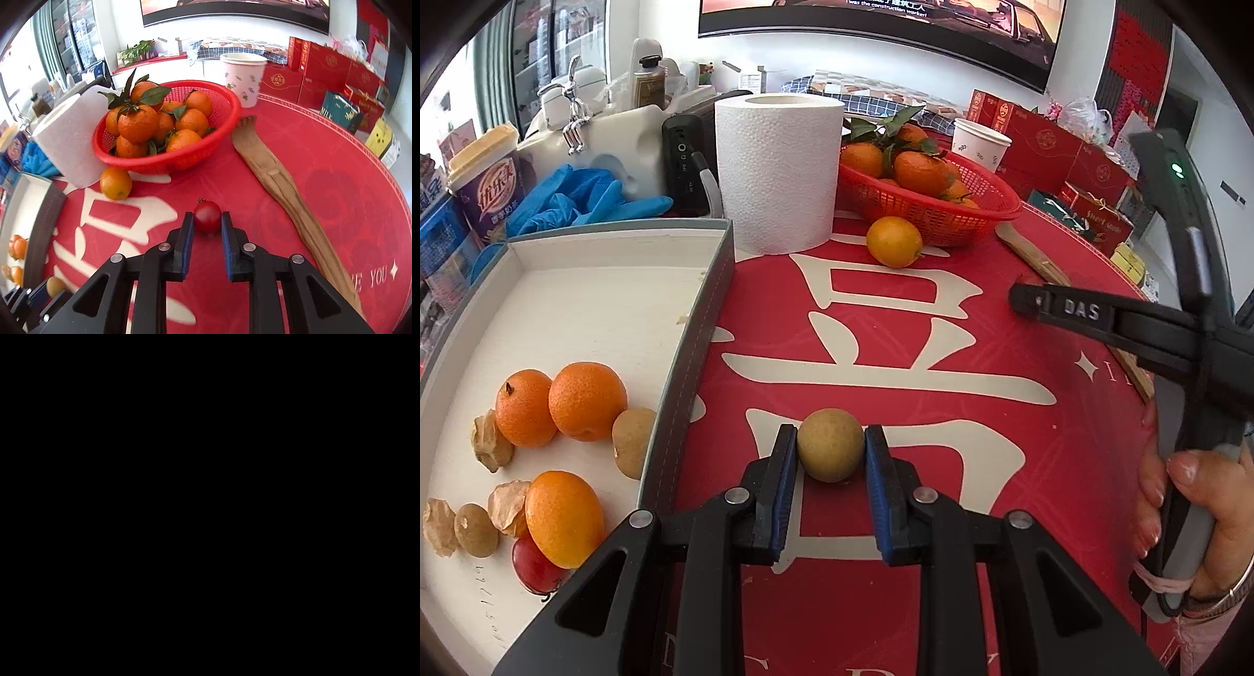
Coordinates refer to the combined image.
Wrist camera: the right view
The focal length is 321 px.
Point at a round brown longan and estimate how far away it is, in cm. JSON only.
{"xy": [829, 451], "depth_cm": 10.3}
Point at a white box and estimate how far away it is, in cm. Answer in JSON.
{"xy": [576, 291], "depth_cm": 16.3}
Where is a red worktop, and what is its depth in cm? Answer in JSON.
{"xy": [940, 417], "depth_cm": 14.3}
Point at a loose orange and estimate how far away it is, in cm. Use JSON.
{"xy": [893, 240], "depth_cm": 18.4}
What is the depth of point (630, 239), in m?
0.164
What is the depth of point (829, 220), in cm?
20.5
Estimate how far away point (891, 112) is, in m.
1.106
